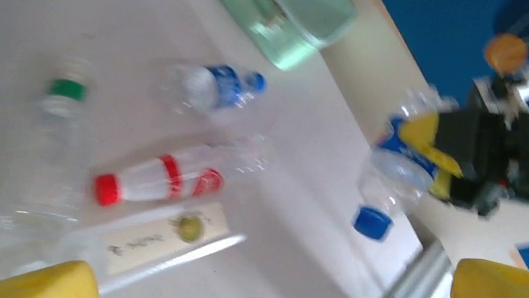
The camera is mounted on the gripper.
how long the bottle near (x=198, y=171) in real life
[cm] 20.1 cm
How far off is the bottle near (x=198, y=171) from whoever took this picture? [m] 0.397 m
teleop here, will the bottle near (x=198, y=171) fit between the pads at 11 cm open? yes
